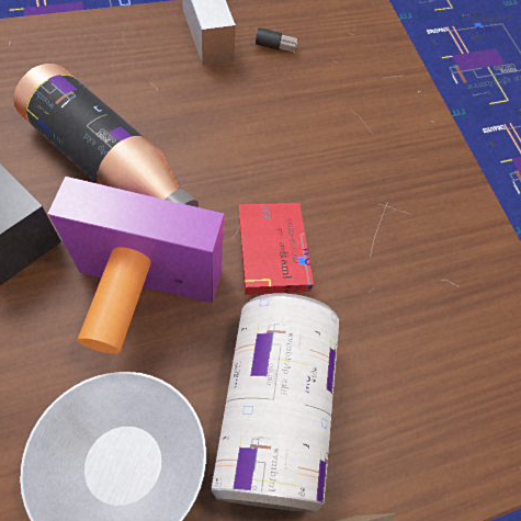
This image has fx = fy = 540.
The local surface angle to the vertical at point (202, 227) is 90 deg.
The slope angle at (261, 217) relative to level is 10 deg.
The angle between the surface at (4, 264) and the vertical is 0 deg.
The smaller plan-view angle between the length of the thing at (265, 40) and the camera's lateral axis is 12 deg.
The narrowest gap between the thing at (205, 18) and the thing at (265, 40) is 2.5 cm.
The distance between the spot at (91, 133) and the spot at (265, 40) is 20.3 cm.
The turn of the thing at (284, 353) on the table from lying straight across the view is 82 deg.
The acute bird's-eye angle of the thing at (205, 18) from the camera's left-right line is 73 deg.
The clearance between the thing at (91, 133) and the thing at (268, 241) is 3.6 cm.
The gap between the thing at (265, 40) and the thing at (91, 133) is 16.1 cm.
